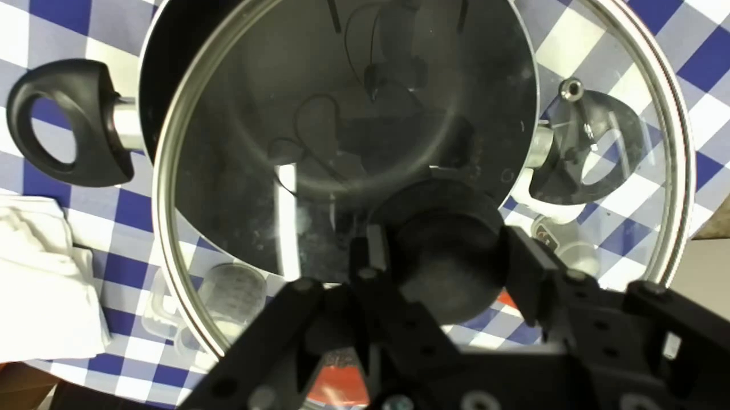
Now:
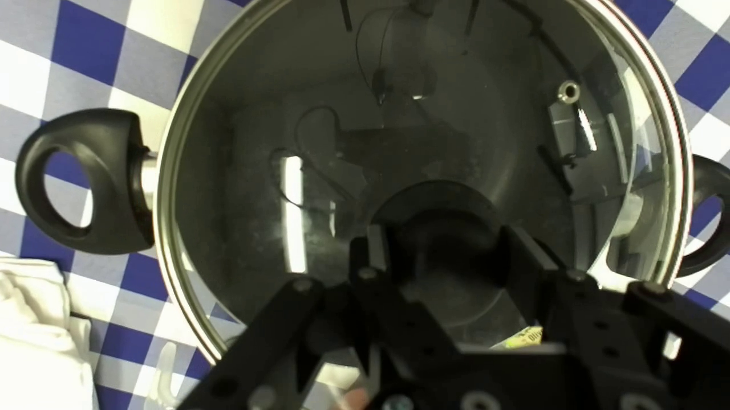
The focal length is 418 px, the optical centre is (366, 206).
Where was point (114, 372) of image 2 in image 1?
[117, 295]
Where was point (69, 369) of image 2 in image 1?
[75, 290]
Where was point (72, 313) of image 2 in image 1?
[74, 244]
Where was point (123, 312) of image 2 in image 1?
[119, 243]
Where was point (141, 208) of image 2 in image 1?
[117, 147]
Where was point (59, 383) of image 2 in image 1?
[68, 302]
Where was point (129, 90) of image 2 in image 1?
[102, 40]
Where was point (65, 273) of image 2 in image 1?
[64, 209]
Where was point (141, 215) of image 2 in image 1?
[117, 152]
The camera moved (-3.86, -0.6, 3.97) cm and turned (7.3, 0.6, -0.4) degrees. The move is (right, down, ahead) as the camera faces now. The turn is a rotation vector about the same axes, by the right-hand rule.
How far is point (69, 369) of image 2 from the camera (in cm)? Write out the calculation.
In image 1: (75, 290)
Lens distortion: small
With the camera's turn undone = (75, 290) rotated by (-7.3, -0.6, 0.4) degrees = (57, 346)
Shift in y = 346 - 369 = -23 px
Pixels from centre = 346 - 206 = 140 px
Depth = (focal length × move down - pixels from centre × move ahead) / shift = (418 × (-0.6) - 140 × 3.97) / (-23) = (-250.8 - 555.8) / (-23) = -806.6 / (-23) = 35.1 cm
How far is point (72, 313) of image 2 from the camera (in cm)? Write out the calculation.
In image 1: (74, 244)
Lens distortion: small
With the camera's turn undone = (74, 244) rotated by (-7.3, -0.6, 0.4) degrees = (61, 297)
Shift in y = 297 - 313 = -16 px
Pixels from centre = 297 - 206 = 91 px
Depth = (focal length × move down - pixels from centre × move ahead) / shift = (418 × (-0.6) - 91 × 3.97) / (-16) = (-250.8 - 361.27) / (-16) = -612.07 / (-16) = 38.3 cm
